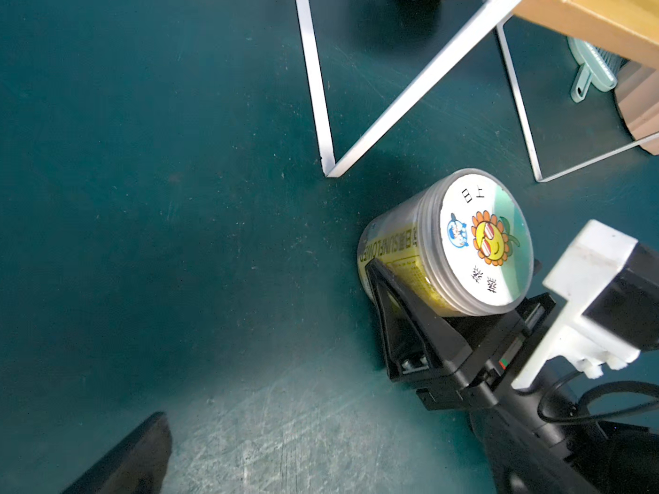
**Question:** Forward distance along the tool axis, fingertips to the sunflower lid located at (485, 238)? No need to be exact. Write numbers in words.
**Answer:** nine centimetres

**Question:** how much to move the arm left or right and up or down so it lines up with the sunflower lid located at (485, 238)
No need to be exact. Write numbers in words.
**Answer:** nine centimetres to the right / zero centimetres up

